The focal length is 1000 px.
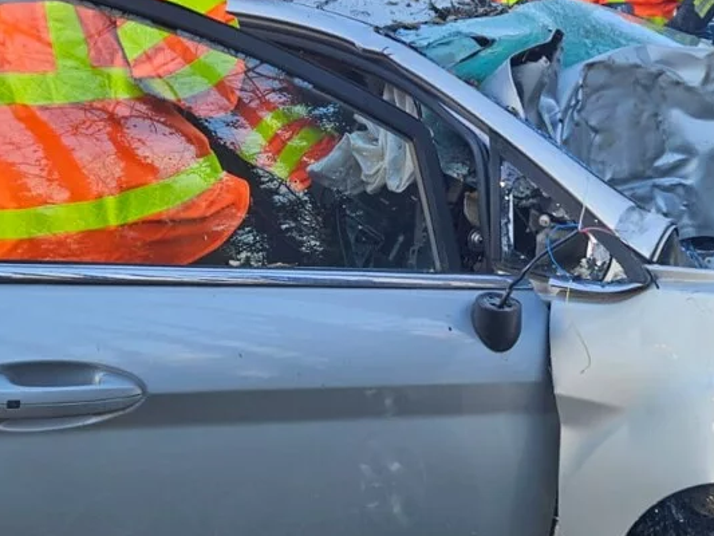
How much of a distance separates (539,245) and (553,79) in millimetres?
967

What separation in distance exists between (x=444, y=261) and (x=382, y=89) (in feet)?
1.92

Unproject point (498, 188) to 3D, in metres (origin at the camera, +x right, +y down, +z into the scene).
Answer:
(0.30, -0.16, 2.05)

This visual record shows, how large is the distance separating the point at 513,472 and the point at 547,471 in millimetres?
72

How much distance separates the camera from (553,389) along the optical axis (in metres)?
1.88

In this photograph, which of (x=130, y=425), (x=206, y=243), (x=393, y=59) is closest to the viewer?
(x=130, y=425)

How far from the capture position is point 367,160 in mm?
2045

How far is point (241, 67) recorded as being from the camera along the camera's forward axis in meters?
2.01

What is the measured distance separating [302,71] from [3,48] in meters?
0.53

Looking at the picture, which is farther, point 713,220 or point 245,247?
point 713,220

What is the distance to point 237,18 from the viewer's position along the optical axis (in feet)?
8.79

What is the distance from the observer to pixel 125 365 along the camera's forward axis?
168cm

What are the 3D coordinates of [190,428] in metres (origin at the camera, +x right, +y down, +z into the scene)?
(-0.26, 0.26, 1.71)

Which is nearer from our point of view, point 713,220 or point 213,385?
point 213,385

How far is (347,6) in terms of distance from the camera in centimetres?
283

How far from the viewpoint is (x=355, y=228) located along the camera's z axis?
80.1 inches

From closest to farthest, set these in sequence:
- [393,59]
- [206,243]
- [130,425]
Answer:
[130,425] < [206,243] < [393,59]

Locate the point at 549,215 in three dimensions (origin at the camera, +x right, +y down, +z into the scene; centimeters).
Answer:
(40, -11, 203)

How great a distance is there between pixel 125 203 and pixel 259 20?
0.86 meters

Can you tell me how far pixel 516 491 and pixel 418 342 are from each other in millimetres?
361

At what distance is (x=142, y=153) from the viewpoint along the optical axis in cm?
201

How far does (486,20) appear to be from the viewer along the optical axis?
2.86m
